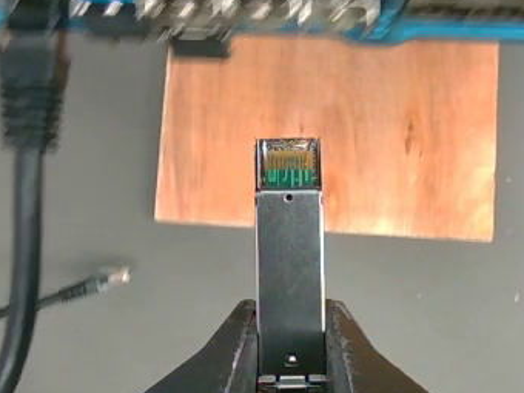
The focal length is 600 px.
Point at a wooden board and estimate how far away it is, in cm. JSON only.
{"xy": [401, 114], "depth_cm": 40.0}
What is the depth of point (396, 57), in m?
0.40
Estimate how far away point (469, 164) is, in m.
0.40
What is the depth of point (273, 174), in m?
0.12
